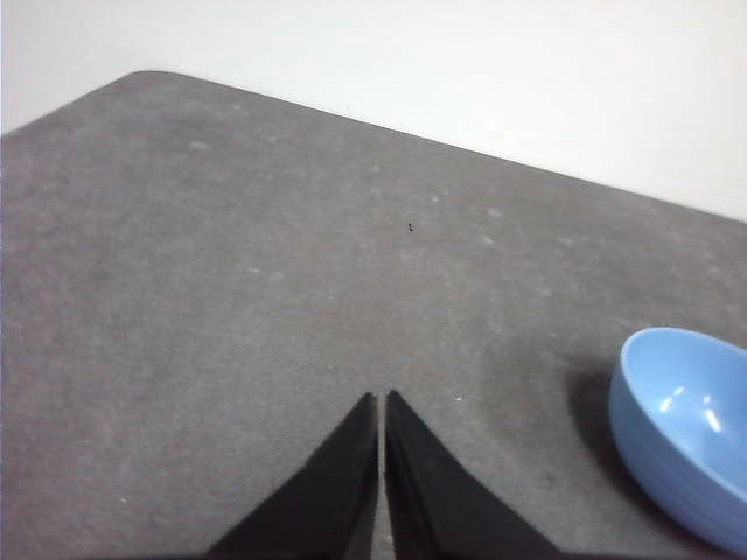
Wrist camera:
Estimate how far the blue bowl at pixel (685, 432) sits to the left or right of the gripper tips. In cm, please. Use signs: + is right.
17.8

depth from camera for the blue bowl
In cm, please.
31.5

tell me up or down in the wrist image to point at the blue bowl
down

